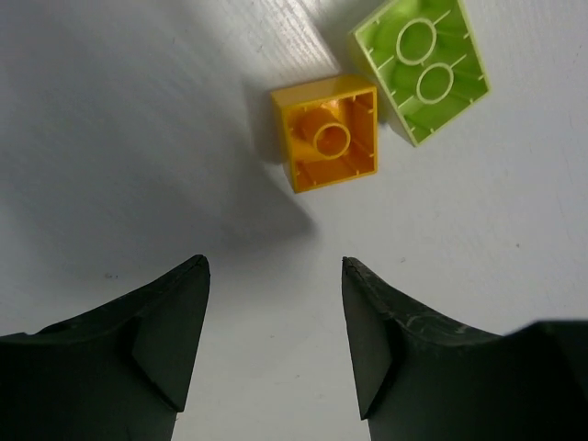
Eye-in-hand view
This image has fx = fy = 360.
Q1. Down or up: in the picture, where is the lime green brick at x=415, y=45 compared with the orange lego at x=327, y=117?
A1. up

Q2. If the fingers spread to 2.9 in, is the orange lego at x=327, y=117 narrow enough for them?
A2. yes

